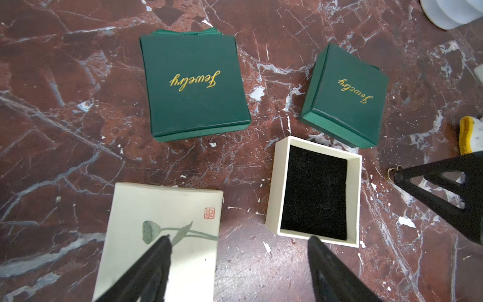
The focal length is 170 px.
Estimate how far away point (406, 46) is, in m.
0.273
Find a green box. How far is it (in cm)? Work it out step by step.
Pixel: (197, 105)
Opposite edges: (147, 87), (240, 73)
Span in pixels = √((240 - 147)² + (87 - 73)²) = 94 px
Actual span ≈ 8.1 cm
Depth = focal length × actual span / span in pixels = 170 × 8.1 / 94 = 14.6 cm
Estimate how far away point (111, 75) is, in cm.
16.9
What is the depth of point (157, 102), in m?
0.139
